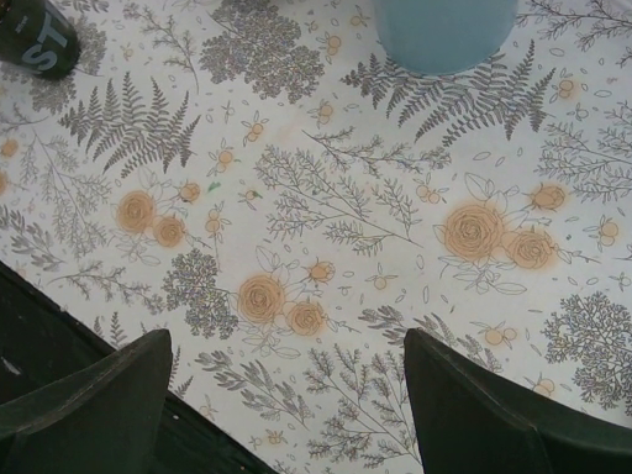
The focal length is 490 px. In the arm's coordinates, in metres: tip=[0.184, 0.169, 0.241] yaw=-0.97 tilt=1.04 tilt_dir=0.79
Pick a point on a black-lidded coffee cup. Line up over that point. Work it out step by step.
Black-lidded coffee cup: at (0, 16)
Going straight down, the gripper lands at: (380, 345)
Error right in the image ≈ -0.286 m
Error up in the image ≈ 0.263 m
Image right, in the arm's axes = (cos(yaw), sin(yaw)) = (cos(-0.97), sin(-0.97)) = (0.565, -0.825)
Image up, in the arm's axes = (-sin(yaw), cos(yaw)) = (0.825, 0.565)
Move = error right × image right + error up × image up = -0.286 × (0.565, -0.825) + 0.263 × (0.825, 0.565) = (0.055, 0.385) m
Target = tip + move = (0.184, 0.169) + (0.055, 0.385) = (0.239, 0.554) m
Distance to move = √(0.055² + 0.385²) = 0.389 m
Already lined up (within 0.02 m)? 0.389 ≥ 0.02, so no
